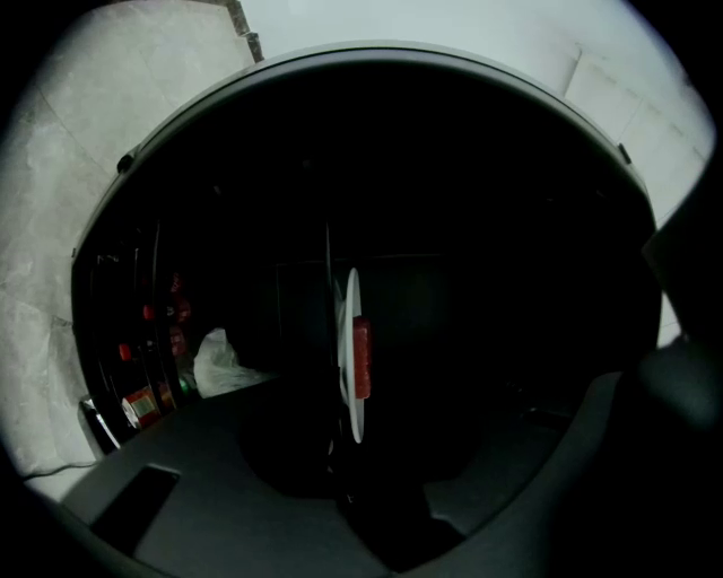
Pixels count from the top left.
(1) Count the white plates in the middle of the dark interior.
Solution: One white plate
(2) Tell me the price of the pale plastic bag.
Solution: I can't tell the price of the bag from this photo.
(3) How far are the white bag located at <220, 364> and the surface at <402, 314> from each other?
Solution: approx 34.3 cm
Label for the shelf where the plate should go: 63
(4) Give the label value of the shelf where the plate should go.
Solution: The plate should go on the shelf labelled 63.
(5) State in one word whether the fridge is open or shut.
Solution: Open
